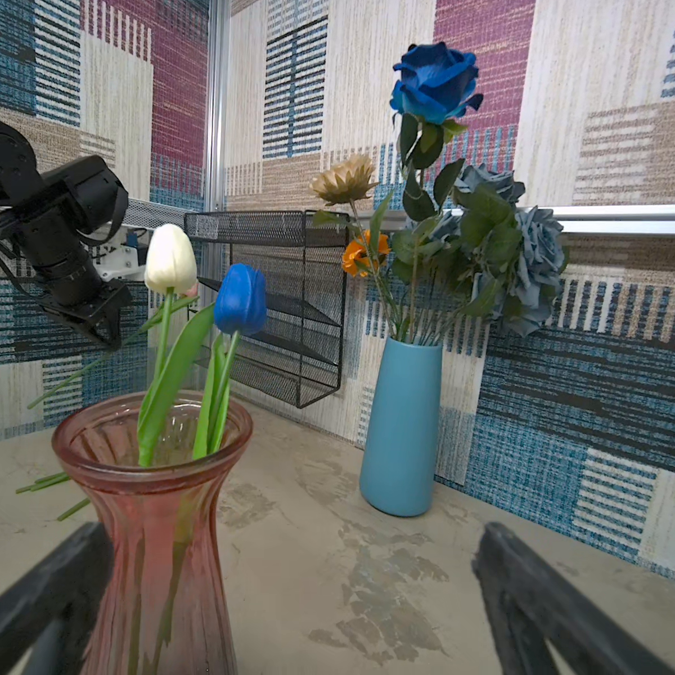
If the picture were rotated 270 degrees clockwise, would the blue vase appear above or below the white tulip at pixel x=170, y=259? above
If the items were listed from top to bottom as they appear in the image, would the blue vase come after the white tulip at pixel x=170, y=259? yes
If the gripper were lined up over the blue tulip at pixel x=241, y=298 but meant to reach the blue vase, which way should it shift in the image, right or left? right
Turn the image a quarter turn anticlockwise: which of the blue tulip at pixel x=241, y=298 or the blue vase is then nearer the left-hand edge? the blue tulip
